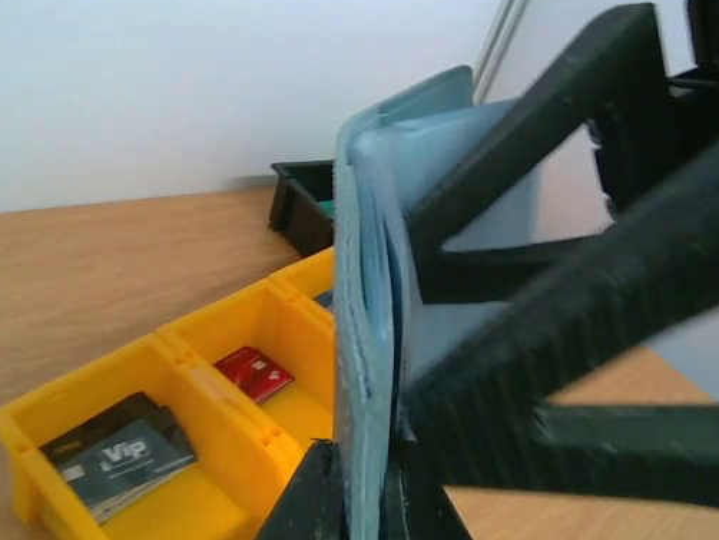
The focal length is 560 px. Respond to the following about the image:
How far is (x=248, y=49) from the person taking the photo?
2.111ft

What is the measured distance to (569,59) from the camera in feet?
0.392

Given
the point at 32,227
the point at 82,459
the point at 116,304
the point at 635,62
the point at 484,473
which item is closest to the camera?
the point at 484,473

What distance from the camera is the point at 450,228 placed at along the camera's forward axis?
0.123 meters

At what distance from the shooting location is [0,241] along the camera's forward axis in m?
0.548

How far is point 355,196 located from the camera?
0.096 metres

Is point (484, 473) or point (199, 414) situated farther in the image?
point (199, 414)

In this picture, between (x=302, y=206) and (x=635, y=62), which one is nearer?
(x=635, y=62)

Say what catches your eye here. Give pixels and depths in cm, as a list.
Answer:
- dark grey card (123, 454): 37.4 cm
- red card (254, 371): 49.6 cm
- yellow bin (66, 509): 29.7 cm
- card holder (373, 307): 8.2 cm

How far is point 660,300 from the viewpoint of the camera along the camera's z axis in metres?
0.061

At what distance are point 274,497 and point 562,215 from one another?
0.655 m

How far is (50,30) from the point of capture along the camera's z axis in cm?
51.1

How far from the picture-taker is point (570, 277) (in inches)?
2.58

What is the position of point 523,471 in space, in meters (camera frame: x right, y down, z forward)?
(0.022, 0.027, 0.074)

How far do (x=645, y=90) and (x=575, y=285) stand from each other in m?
0.074

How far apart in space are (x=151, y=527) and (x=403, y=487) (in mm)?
364

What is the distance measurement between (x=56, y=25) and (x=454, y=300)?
0.536 meters

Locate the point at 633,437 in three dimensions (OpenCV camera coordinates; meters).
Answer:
(0.035, 0.022, 0.072)
